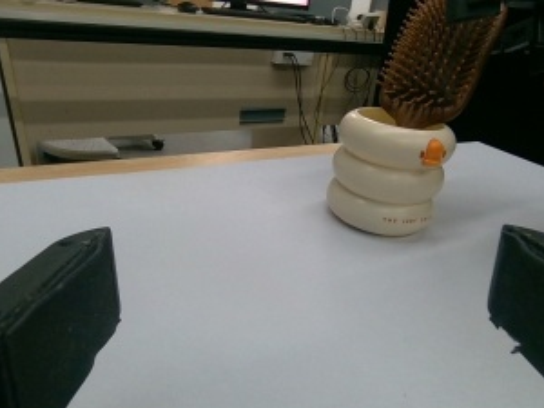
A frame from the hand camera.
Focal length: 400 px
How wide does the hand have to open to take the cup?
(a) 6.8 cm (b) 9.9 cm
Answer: b
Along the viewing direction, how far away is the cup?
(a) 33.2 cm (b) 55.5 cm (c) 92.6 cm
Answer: a
